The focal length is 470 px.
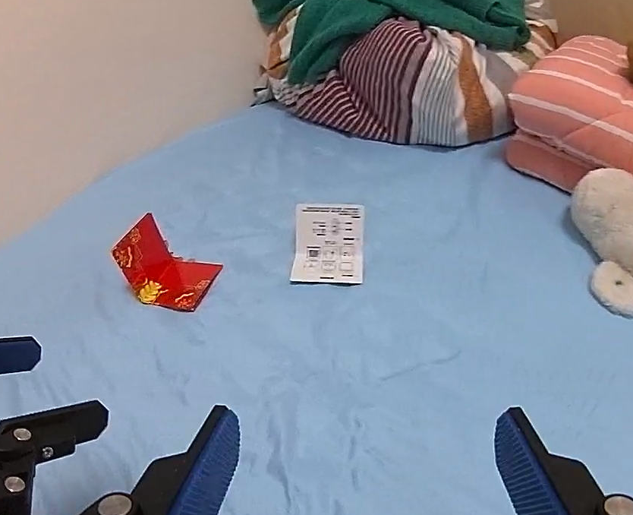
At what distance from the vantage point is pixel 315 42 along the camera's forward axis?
2.684 ft

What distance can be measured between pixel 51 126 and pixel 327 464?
78.9 centimetres

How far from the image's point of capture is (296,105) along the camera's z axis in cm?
94.9

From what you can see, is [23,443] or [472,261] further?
[472,261]

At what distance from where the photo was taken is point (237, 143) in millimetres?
914

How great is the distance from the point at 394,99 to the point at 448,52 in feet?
0.41

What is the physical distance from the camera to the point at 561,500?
7.5 centimetres

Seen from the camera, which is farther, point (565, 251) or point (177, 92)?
point (177, 92)

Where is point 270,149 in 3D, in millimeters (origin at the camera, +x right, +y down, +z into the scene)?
(-90, -207, 877)

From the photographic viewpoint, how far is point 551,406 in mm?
398

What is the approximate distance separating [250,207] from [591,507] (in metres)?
0.68

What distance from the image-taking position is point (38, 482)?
0.39 metres

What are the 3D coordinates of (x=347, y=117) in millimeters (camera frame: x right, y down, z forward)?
(54, -267, 864)

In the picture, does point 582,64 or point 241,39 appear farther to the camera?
point 241,39

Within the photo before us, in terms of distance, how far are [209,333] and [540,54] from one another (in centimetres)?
78.2

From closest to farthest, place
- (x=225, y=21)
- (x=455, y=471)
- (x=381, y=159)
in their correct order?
(x=455, y=471) → (x=381, y=159) → (x=225, y=21)

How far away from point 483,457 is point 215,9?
38.65 inches

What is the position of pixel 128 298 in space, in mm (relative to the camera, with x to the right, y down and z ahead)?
(-253, 51, 590)

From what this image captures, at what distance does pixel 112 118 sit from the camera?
0.87 m

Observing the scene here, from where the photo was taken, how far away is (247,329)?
52.5 centimetres

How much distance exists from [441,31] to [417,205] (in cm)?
33.4

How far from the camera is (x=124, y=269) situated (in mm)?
553

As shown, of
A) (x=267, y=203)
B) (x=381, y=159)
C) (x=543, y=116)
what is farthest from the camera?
(x=381, y=159)
